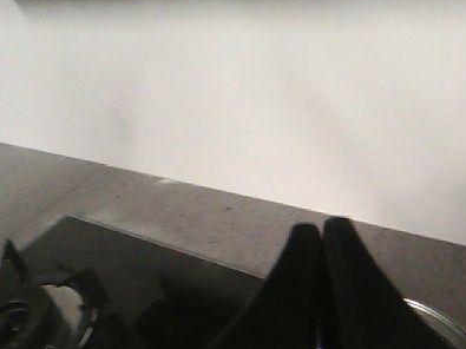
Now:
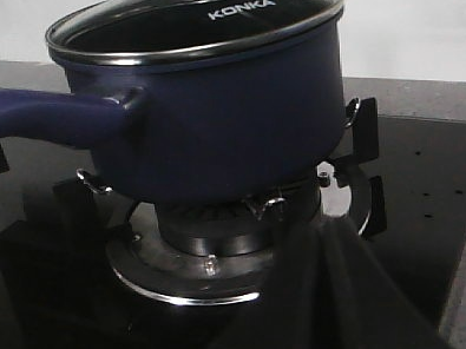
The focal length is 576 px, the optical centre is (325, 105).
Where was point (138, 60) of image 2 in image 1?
out of view
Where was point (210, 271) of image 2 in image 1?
out of view
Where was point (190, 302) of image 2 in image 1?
out of view
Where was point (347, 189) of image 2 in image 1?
out of view
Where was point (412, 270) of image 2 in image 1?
out of view
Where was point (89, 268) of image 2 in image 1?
out of view
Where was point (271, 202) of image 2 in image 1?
out of view
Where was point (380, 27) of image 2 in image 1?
out of view
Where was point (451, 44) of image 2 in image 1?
out of view
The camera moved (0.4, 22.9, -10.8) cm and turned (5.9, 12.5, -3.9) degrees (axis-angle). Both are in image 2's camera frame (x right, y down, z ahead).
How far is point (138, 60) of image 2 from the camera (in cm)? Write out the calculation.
Same point in image 1: out of view, so can't triangulate
Depth by eye ≈ 26.9 cm
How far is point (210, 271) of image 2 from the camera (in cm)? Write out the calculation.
Same point in image 1: out of view, so can't triangulate
Depth by eye ≈ 33.6 cm
